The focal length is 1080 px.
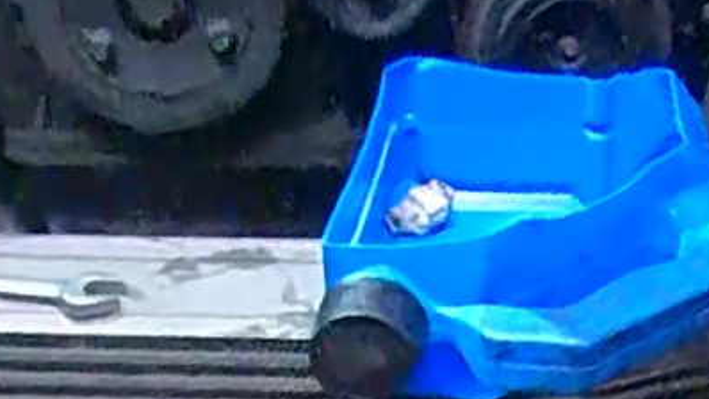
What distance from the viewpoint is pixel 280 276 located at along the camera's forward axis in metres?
0.523

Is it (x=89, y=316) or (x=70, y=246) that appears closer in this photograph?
(x=89, y=316)

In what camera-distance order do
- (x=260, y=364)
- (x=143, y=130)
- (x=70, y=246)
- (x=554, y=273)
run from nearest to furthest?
(x=554, y=273) < (x=260, y=364) < (x=70, y=246) < (x=143, y=130)

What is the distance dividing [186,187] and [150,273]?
20.8 cm

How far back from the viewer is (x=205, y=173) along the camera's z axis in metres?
0.693

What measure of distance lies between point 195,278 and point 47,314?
0.236ft

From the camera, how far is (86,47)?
56.7 centimetres

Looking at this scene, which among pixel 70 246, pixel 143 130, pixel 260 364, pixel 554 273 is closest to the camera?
pixel 554 273

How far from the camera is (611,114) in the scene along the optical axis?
548 mm

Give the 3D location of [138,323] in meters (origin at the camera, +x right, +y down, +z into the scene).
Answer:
(-0.097, 0.055, 0.479)

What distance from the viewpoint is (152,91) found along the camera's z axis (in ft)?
2.071

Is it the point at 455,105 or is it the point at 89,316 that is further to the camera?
the point at 455,105

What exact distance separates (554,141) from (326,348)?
0.218 m

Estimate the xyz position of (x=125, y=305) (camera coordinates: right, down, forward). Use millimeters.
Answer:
(-104, 48, 487)

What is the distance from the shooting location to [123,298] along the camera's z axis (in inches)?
19.29

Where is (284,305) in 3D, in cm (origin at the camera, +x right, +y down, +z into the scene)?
(-3.3, 4.9, 49.9)

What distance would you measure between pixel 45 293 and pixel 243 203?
0.239 metres

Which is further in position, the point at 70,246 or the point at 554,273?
the point at 70,246

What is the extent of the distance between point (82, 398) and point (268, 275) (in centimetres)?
10.4

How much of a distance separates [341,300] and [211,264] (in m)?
0.159

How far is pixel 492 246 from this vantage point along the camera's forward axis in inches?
16.04

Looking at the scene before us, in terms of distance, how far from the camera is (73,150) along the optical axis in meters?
0.670

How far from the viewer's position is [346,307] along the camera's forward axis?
1.238 ft
